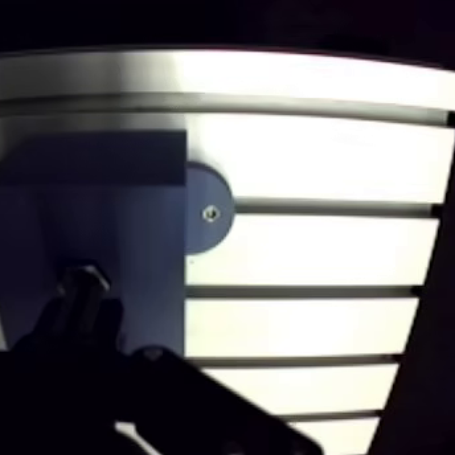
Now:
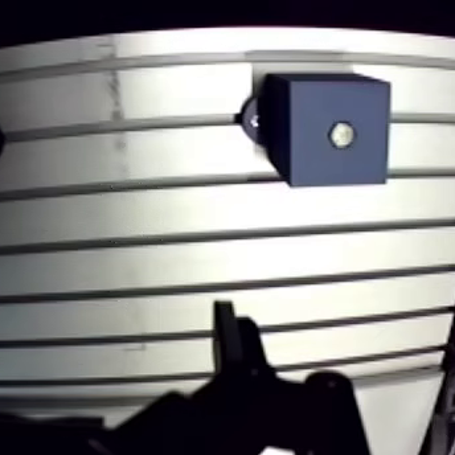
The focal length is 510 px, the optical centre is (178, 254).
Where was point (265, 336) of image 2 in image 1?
out of view
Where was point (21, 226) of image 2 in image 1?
out of view
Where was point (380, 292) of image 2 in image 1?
hidden
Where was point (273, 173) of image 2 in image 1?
hidden
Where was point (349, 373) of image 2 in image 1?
out of view
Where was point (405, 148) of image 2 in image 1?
[282, 256]
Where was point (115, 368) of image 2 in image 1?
out of view
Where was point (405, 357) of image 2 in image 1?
out of view
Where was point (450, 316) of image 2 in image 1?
out of view
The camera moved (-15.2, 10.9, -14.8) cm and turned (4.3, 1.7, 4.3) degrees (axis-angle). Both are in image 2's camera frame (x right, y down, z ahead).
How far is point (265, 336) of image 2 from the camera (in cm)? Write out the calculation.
In image 1: out of view, so can't triangulate
Estimated depth: about 48.0 cm
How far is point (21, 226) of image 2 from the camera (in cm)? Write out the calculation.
In image 1: out of view, so can't triangulate
Estimated depth: about 42.3 cm
